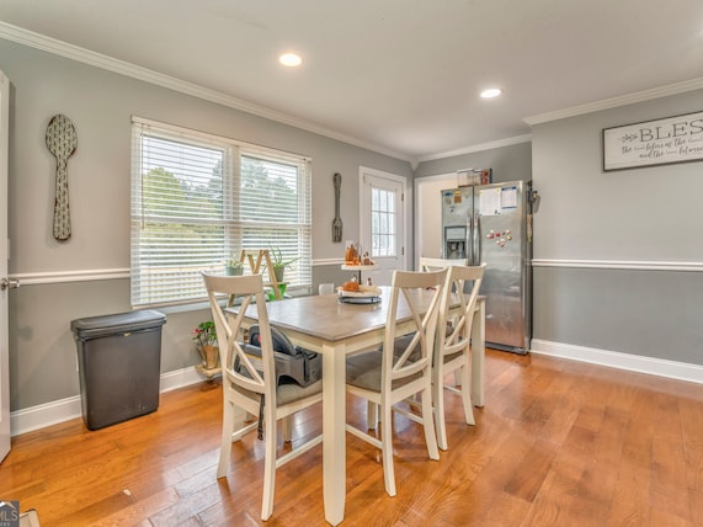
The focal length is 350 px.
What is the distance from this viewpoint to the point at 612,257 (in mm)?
3534

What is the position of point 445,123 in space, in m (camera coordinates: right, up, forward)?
(1.01, 1.53, 3.92)

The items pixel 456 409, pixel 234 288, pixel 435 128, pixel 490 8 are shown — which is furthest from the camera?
pixel 435 128

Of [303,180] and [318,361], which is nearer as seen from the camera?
[318,361]

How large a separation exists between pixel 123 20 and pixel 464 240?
145 inches

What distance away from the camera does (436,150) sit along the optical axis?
505 centimetres

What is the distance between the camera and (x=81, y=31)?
83.3 inches

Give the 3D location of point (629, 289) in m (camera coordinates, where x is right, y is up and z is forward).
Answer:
(2.61, -0.25, 3.46)

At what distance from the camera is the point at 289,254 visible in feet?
12.4

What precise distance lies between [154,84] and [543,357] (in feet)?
14.5

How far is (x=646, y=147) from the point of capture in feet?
10.9

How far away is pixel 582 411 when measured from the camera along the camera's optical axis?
2.56 metres

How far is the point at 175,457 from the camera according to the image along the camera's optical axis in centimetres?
192

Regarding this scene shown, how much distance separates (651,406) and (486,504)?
1868 mm

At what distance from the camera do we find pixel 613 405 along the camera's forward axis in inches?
105

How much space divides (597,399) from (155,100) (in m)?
4.11

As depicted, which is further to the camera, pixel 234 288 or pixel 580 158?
pixel 580 158

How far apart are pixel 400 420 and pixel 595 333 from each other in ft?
8.06

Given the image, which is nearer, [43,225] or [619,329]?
[43,225]

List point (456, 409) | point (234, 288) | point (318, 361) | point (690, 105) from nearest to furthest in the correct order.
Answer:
point (234, 288) → point (318, 361) → point (456, 409) → point (690, 105)

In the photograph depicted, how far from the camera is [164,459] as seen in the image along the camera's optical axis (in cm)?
189

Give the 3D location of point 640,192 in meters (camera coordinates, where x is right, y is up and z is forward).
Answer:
(2.64, 0.65, 3.38)

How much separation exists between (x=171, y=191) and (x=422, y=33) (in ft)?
7.12
